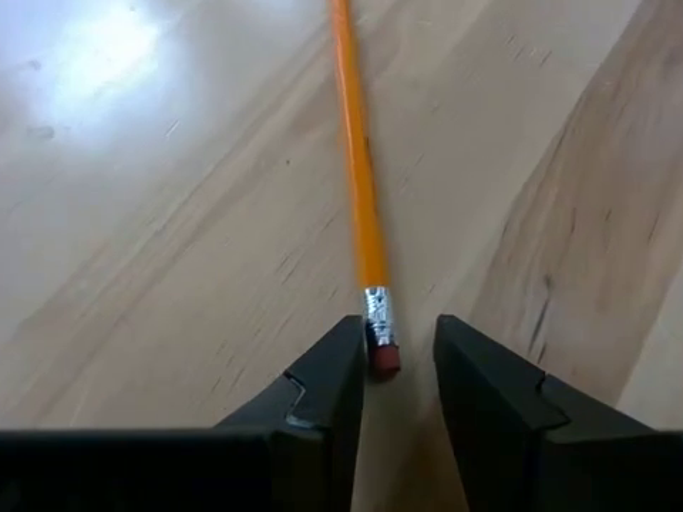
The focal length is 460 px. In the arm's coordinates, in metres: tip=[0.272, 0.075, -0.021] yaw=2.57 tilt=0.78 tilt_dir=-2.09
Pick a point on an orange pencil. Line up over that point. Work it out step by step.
Orange pencil: at (367, 233)
Spot straight below the gripper: (408, 340)
Offset right in the image ≈ -0.010 m
Offset up in the image ≈ 0.026 m
Image right, in the arm's axes = (cos(yaw), sin(yaw)) = (cos(2.57), sin(2.57)) = (-0.841, 0.541)
Image up, in the arm's axes = (-sin(yaw), cos(yaw)) = (-0.541, -0.841)
Move = offset right * image right + offset up * image up = -0.010 * (-0.841, 0.541) + 0.026 * (-0.541, -0.841) = (-0.006, -0.027) m
Goal = tip + move = (0.272, 0.075) + (-0.006, -0.027) = (0.266, 0.048) m
Length of the move = sqrt((-0.006)^2 + (-0.027)^2) = 0.028 m
Lined up already (within 0.02 m)? 0.028 >= 0.02, so no
